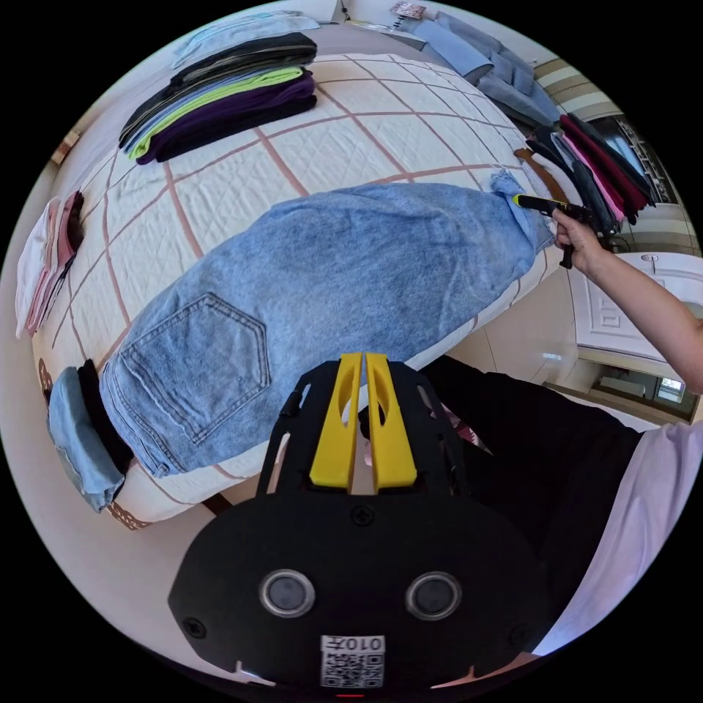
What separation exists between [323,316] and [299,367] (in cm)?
7.5

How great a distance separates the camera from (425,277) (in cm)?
27.8

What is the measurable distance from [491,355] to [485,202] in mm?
1105

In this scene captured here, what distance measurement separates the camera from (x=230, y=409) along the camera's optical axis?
255 millimetres

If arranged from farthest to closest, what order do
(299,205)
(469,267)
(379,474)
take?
(469,267) → (299,205) → (379,474)

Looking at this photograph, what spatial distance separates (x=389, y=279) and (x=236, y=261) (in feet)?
0.669

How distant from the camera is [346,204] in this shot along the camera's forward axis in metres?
0.225

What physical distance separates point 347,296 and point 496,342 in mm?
1295

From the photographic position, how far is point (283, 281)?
240 millimetres

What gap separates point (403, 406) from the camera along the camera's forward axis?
3.44 inches

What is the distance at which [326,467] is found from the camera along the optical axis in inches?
2.56

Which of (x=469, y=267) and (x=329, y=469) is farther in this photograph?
(x=469, y=267)

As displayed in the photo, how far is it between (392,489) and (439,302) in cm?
28.6

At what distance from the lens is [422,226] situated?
26.5 cm

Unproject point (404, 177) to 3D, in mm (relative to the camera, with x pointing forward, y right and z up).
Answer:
(272, 90, 318)

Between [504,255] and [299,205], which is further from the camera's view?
[504,255]

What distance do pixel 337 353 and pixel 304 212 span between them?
0.619ft

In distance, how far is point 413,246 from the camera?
26.8 cm

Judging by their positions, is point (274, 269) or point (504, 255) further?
point (504, 255)

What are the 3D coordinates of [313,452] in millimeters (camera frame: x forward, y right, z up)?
(70, -14, -34)

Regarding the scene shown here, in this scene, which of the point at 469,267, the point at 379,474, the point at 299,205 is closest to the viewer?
the point at 379,474

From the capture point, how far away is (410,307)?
0.281 meters

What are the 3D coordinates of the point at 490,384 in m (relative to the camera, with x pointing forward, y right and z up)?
(0.516, 0.395, -0.073)
